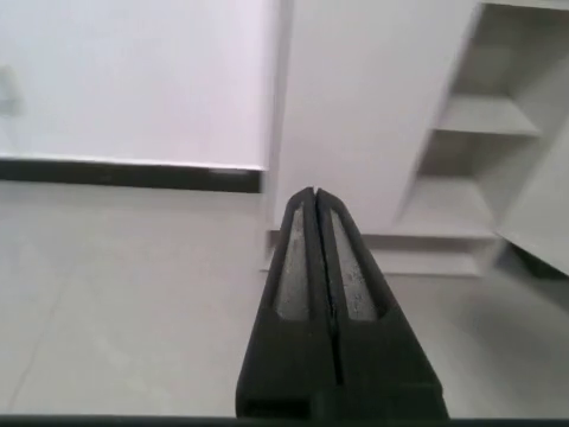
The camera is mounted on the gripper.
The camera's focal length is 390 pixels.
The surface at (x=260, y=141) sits 78.5 centimetres from the camera.
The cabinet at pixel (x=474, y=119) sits 60.4 centimetres from the camera.
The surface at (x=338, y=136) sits 51.7 centimetres from the camera.
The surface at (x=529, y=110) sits 61.1 centimetres from the camera.
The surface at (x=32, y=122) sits 73.2 centimetres from the camera.
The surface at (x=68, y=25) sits 62.1 centimetres from the camera.
